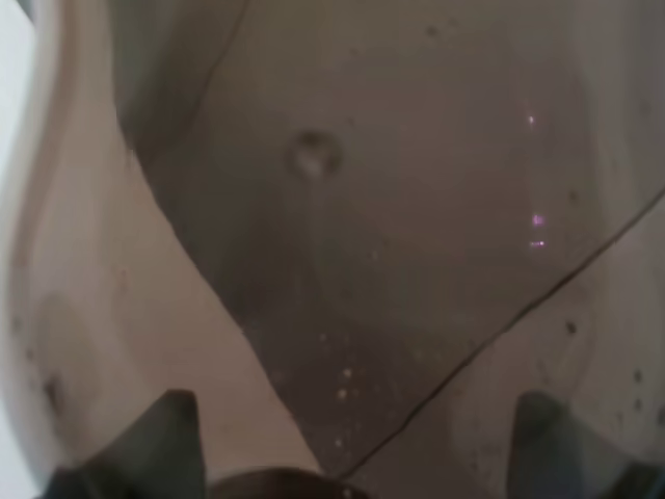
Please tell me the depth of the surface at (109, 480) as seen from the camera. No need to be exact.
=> 9 centimeters
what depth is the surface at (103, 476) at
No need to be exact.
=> 9 centimeters
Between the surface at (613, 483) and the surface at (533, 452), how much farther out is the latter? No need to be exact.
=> 2 centimeters
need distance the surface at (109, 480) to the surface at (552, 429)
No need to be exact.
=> 6 centimeters
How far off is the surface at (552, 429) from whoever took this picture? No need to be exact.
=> 10 centimeters
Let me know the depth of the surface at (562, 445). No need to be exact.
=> 10 centimeters
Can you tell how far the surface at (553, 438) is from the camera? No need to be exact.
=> 10 centimeters
